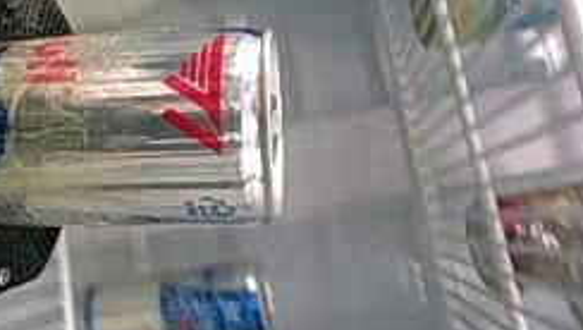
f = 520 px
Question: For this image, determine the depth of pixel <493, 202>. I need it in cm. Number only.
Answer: 32.4

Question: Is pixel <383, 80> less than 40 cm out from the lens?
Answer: nope

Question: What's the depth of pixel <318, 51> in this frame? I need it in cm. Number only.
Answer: 54.0

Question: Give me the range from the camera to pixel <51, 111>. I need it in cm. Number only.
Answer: 12.7

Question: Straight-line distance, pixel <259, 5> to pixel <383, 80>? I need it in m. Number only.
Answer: 0.152

